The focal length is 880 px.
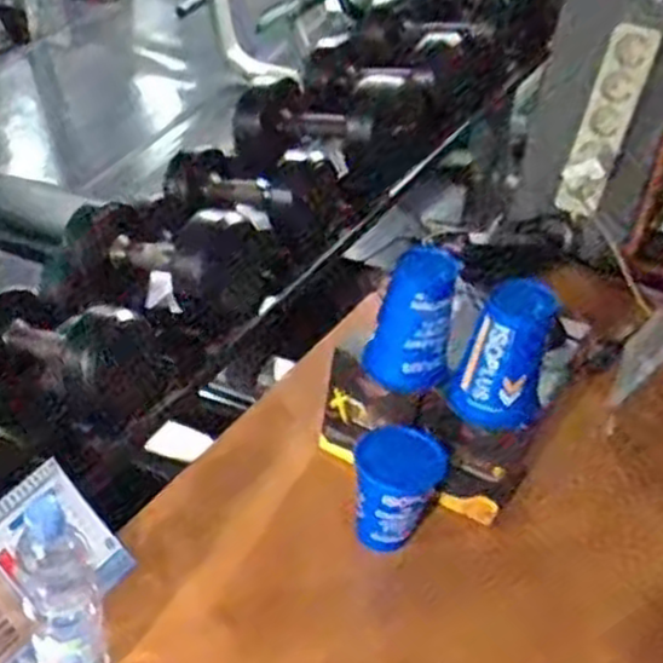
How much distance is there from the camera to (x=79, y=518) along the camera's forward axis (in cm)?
88.3

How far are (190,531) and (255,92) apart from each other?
902 mm

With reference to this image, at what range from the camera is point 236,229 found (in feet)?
3.955

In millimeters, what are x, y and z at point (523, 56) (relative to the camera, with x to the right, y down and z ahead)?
(410, -602, 2279)

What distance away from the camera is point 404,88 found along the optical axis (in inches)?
62.99

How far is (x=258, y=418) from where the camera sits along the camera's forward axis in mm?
1122

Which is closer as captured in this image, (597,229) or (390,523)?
(390,523)

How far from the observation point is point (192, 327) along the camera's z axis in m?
1.198

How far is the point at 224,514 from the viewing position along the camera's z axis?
102.8 centimetres

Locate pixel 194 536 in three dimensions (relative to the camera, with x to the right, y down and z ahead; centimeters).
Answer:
(-15.6, 23.5, 98.6)

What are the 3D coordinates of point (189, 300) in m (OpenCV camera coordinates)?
(-0.192, -0.041, 1.198)

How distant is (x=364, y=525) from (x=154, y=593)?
242 mm

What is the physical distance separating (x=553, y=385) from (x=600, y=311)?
1.659 feet

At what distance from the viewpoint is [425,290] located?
89.8 cm

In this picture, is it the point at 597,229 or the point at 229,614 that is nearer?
the point at 229,614

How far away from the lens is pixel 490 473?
0.988 metres

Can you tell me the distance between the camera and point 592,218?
1485 mm

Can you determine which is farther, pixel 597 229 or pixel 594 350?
pixel 597 229

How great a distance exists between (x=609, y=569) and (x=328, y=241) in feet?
2.084

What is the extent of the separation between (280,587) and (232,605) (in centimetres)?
6.0

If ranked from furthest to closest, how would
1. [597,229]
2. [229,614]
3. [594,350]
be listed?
[597,229]
[594,350]
[229,614]

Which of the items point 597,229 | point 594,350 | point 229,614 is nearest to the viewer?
point 229,614

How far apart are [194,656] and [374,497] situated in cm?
24.8
